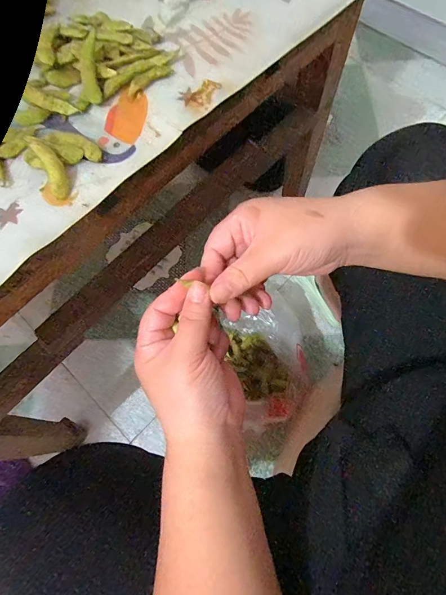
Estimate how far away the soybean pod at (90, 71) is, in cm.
28.9
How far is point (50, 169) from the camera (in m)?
0.254
